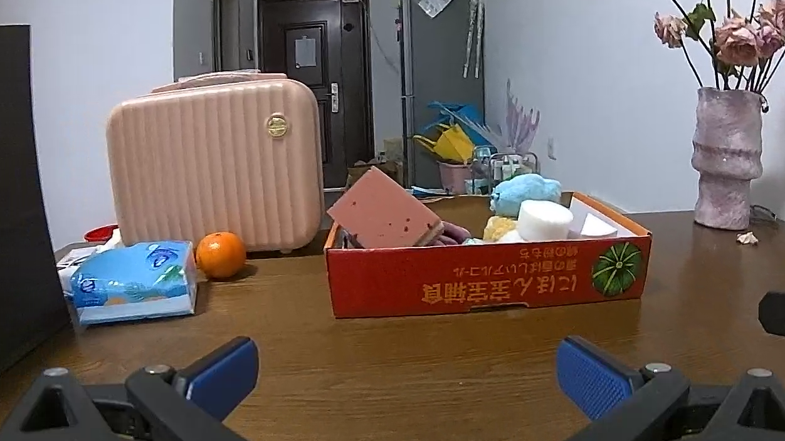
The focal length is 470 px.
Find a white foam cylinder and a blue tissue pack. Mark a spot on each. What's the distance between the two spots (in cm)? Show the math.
White foam cylinder: pixel (545, 220), depth ≈ 48.7 cm
Blue tissue pack: pixel (148, 280), depth ≈ 42.7 cm
Offset in the image plane ≈ 41.7 cm
Depth offset = 48.7 - 42.7 = 6.0 cm
Total distance = sqrt(offset in the image plane^2 + depth offset^2) = sqrt(41.7^2 + 6.0^2) = 42.1 cm
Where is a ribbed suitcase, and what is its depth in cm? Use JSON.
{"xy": [221, 150], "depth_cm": 57.9}
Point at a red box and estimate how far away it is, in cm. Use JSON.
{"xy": [573, 271], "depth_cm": 44.1}
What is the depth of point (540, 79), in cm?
212.3
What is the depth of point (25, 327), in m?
0.345
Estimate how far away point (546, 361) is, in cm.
35.8
